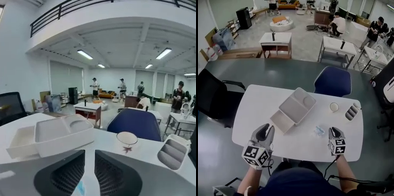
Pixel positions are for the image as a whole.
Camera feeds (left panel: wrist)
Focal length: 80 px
front-most of the point at x=69, y=70, the box at pixel x=59, y=129 - The box at pixel x=59, y=129
the point at x=30, y=104 distance from viewpoint - 2.6 metres
distance between the point at x=146, y=122 and the box at pixel x=59, y=129 - 0.6 metres
depth to the point at x=72, y=122 - 0.4 metres
lens-to-point at x=123, y=126 distance - 0.6 metres
the point at x=146, y=122 depth - 0.6 metres
the point at x=39, y=66-the point at x=73, y=108 closer to camera - The point at x=39, y=66
